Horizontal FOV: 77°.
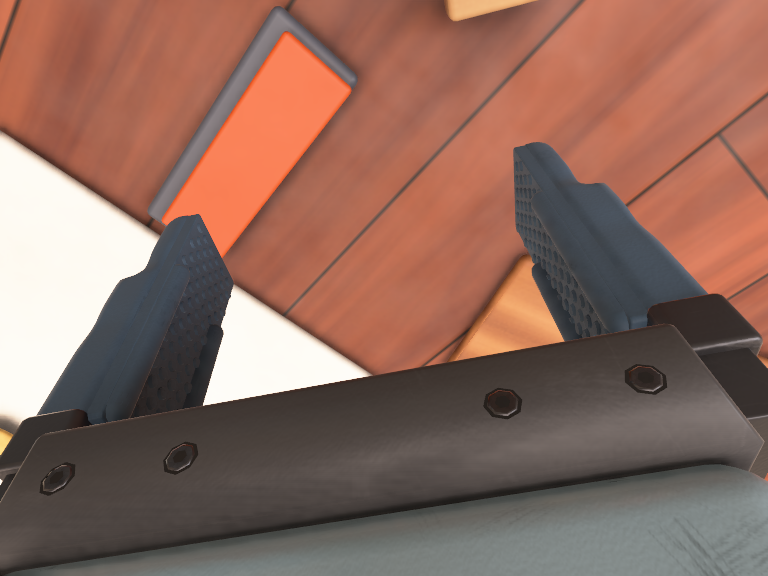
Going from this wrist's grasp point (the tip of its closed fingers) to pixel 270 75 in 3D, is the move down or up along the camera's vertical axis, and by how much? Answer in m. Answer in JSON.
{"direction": "up", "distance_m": 0.080}

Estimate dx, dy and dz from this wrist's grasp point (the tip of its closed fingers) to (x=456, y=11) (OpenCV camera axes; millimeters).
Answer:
(36, -91, 45)

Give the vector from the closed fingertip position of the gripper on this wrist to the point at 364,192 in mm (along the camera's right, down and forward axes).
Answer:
(-4, -33, 122)

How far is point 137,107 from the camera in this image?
0.254m

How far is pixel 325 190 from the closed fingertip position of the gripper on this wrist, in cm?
13.0

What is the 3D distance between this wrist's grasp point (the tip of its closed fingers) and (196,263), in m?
0.051

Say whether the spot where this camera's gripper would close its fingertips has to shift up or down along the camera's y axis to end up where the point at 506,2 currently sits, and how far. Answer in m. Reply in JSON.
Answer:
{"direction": "up", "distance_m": 0.094}

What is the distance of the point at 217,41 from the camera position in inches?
9.24

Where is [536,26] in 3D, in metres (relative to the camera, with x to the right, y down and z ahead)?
(0.071, -0.122, 0.224)

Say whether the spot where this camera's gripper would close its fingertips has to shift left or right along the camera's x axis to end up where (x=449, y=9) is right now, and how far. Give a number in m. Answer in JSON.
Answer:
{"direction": "right", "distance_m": 0.034}

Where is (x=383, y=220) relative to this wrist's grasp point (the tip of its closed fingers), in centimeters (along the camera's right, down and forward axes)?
(0.6, -1.8, 13.2)

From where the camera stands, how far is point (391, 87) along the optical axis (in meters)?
0.242

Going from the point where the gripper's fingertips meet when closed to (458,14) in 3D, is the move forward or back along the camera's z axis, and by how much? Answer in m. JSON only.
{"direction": "forward", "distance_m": 0.046}

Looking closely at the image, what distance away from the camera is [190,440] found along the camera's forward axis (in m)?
0.067

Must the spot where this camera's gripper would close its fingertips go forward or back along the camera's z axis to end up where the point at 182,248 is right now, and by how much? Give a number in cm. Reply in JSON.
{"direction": "back", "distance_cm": 2.0}

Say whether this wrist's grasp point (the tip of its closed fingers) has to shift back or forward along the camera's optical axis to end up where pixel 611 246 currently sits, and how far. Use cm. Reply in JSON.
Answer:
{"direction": "back", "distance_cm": 5.7}

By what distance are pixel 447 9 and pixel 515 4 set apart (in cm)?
2.8

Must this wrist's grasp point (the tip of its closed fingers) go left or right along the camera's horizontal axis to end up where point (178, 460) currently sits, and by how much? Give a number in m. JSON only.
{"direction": "left", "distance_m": 0.020}
